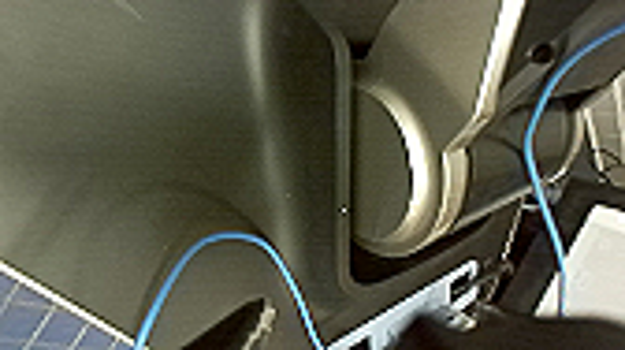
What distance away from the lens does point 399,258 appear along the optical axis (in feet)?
0.942

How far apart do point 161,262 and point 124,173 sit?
55 millimetres

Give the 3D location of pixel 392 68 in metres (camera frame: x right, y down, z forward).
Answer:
(0.045, -0.062, 0.179)

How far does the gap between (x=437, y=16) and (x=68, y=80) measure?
0.176m

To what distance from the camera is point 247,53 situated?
0.645ft

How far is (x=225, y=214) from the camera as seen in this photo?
0.682 ft

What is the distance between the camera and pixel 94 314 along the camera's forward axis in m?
0.173

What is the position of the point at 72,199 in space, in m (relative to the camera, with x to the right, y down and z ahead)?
(-0.115, 0.007, 0.162)

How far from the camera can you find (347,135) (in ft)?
0.645

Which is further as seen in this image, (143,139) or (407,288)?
(407,288)

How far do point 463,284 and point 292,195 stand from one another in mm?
258

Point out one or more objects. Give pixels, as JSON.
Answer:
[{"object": "blue cable", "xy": [232, 236]}]

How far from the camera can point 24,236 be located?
0.502 ft

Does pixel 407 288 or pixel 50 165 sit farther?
pixel 407 288

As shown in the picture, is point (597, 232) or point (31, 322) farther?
point (597, 232)

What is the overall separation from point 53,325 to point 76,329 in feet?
0.094

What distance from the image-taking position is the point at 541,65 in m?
0.139

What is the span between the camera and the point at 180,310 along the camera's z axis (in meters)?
0.200
